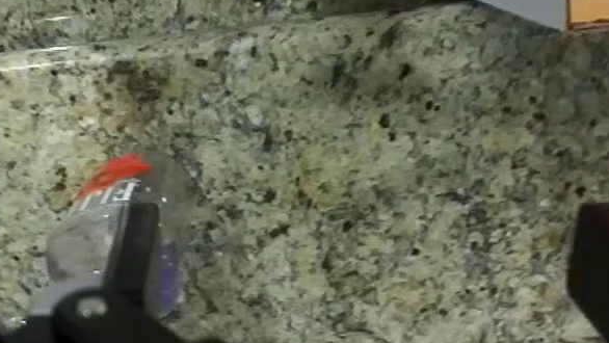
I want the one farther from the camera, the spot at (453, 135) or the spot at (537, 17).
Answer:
The spot at (453, 135)
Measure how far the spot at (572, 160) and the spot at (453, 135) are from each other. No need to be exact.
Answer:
~8 centimeters
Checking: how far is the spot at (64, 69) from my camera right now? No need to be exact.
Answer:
~48 centimeters
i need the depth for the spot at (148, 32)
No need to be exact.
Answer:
~59 centimeters
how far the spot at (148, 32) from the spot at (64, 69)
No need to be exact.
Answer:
~12 centimeters
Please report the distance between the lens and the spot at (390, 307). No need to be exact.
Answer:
~54 centimeters
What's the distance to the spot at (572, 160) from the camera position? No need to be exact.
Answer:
~53 centimeters
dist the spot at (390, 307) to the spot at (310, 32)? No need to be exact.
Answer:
~20 centimeters
